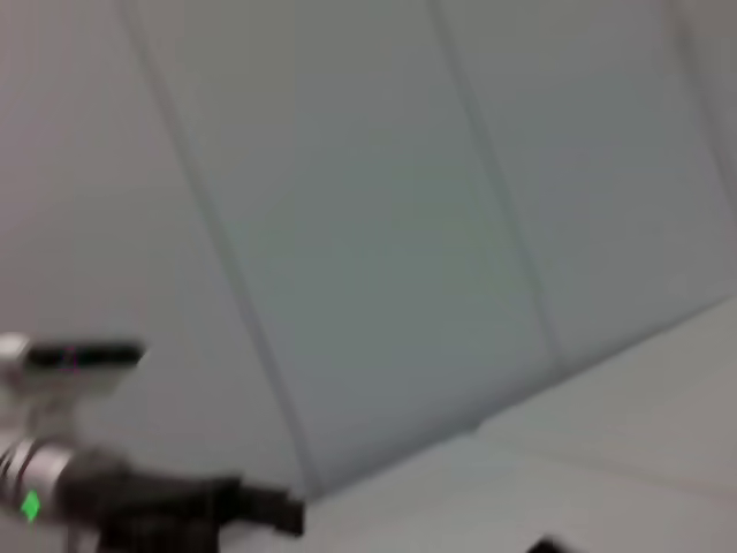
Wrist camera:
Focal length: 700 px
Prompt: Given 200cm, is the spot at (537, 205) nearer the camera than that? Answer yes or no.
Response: Yes.

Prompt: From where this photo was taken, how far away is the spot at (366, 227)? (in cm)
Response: 90.2cm.

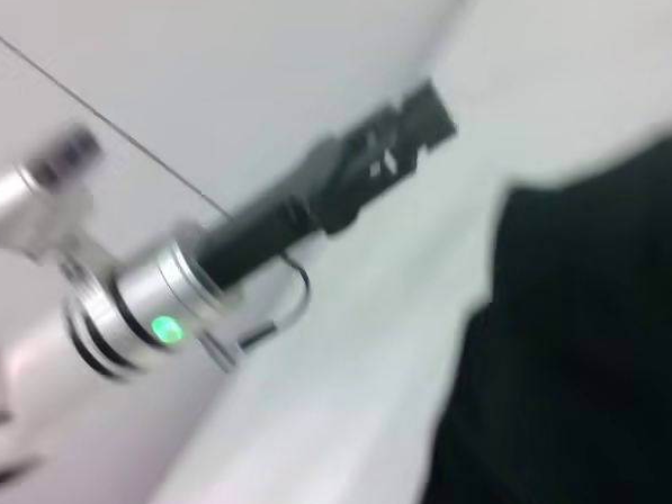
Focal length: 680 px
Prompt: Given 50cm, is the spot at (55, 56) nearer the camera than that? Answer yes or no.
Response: No.

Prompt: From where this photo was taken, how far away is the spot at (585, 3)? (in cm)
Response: 51.4cm.

